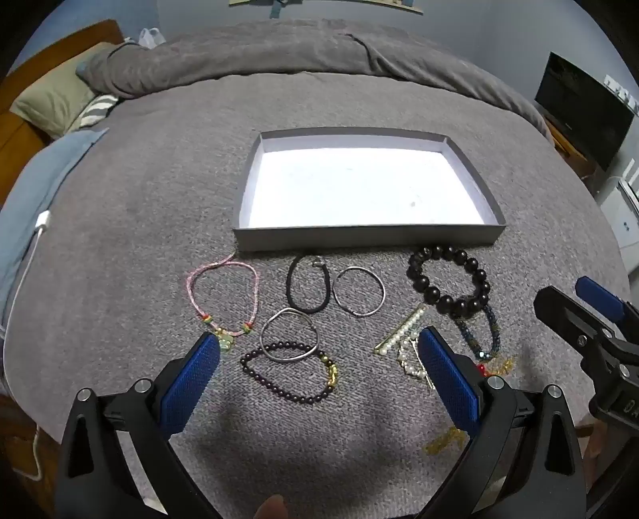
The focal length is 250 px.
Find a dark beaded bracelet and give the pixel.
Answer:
(291, 372)

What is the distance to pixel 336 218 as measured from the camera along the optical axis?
264mm

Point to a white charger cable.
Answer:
(24, 272)

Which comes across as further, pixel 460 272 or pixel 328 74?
pixel 328 74

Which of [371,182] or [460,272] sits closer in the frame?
[460,272]

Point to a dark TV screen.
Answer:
(578, 107)

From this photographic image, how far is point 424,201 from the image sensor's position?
27.8 cm

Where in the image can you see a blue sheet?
(36, 187)

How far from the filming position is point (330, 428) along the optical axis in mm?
153

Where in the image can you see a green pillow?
(52, 104)

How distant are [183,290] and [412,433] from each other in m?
0.240

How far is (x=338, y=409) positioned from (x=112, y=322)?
0.789 feet

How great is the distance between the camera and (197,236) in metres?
0.252

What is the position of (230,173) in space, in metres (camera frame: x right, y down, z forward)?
(-0.123, -0.124, 0.308)

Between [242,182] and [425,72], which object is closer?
[242,182]

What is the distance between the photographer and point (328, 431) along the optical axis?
6.00 inches

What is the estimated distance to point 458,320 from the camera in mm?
197

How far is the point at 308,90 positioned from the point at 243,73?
0.279m

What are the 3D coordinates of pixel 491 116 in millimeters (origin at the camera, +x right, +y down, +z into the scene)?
(499, -428, 488)

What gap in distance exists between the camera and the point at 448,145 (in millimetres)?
316

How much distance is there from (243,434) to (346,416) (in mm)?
80

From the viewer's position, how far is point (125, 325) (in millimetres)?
187

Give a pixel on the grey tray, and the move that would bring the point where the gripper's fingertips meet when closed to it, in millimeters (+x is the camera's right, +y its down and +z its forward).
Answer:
(368,236), offset (45, -60, 92)
